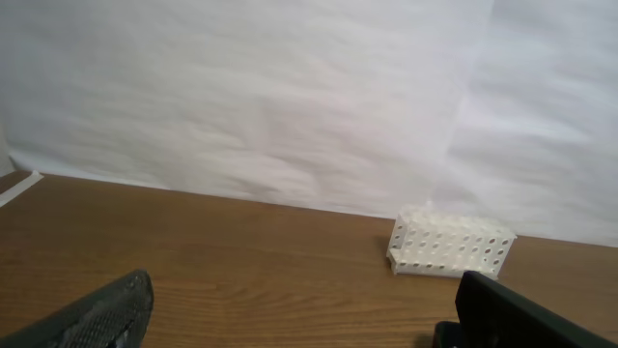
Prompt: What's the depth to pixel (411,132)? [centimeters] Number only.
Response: 61.0

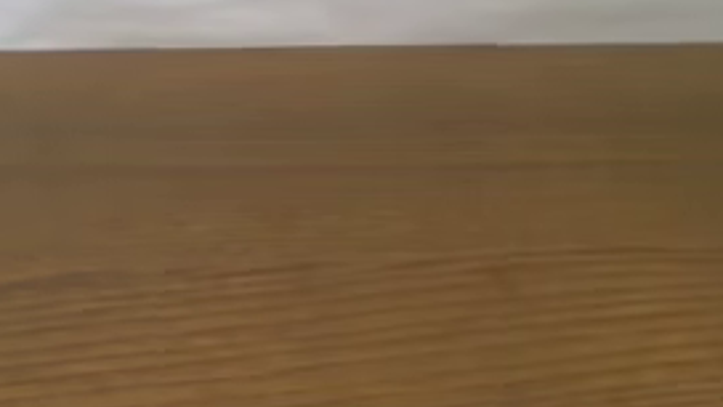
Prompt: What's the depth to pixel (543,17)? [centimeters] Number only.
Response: 65.0

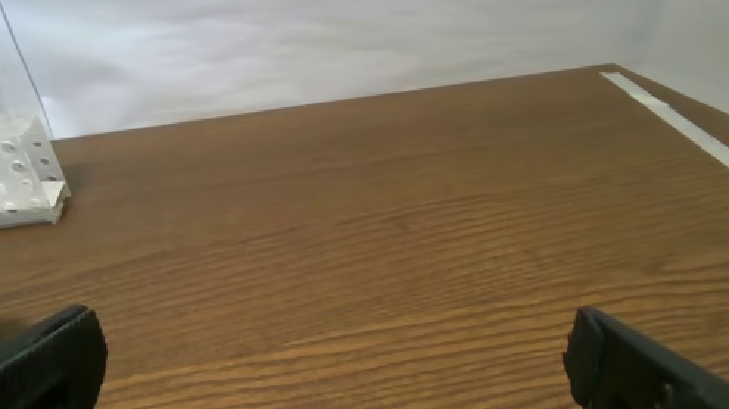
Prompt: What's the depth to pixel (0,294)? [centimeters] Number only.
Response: 34.3

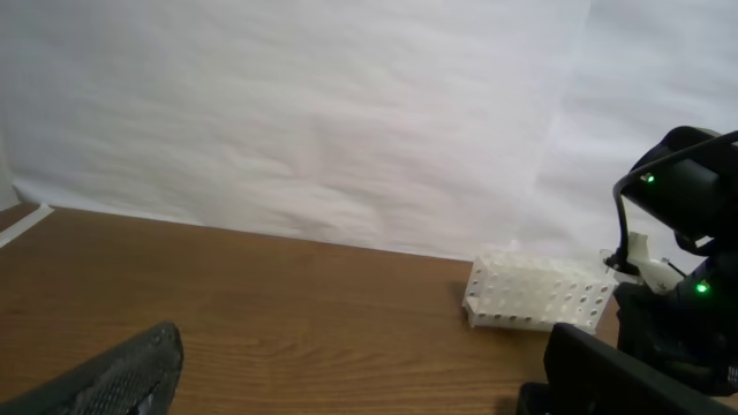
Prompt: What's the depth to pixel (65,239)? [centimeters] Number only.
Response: 55.9

